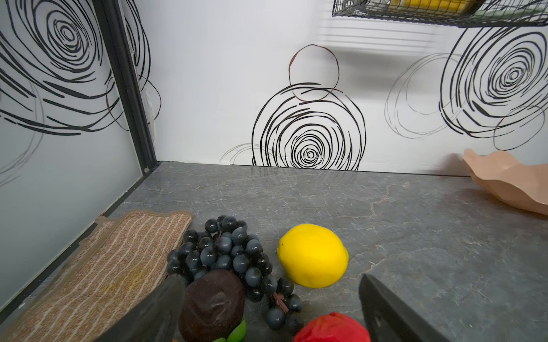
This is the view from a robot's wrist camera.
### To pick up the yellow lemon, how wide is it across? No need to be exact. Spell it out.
Three inches.

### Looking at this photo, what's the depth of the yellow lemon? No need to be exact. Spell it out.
Nine inches.

